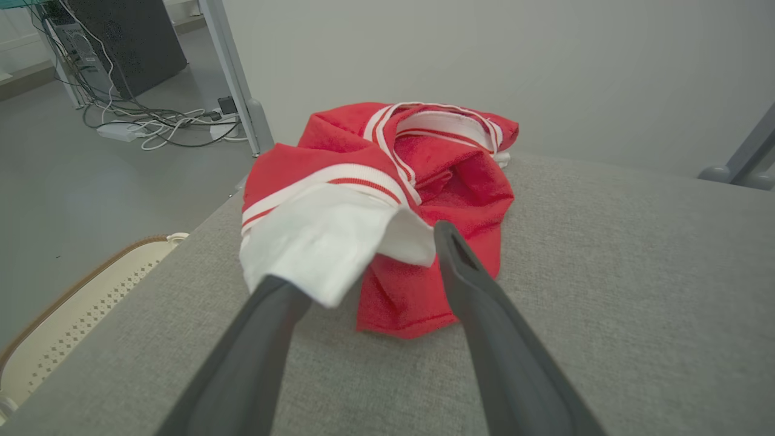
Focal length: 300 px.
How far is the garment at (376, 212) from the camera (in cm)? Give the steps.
Real size ≈ 16.8 cm
Endpoints: (245, 188), (500, 235)
Apparent size = √((500 − 245)² + (235 − 188)²) = 259 px
Distance from the camera = focal length × real size ÷ apparent size = 300 × 16.8 ÷ 259 = 19.5 cm
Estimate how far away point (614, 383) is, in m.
0.134
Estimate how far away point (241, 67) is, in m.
0.671
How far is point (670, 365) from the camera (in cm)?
13.8
